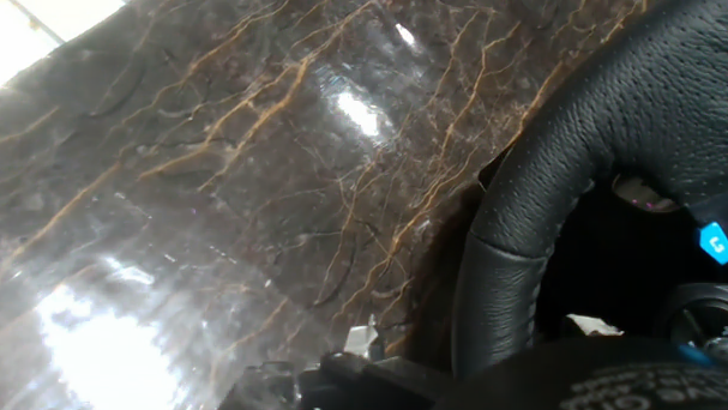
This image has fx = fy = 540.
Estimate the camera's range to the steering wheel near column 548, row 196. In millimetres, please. 178 mm
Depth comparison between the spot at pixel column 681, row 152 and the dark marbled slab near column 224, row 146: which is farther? the dark marbled slab near column 224, row 146
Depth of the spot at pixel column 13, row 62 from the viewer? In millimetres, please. 272 mm
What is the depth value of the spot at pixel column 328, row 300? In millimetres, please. 280 mm
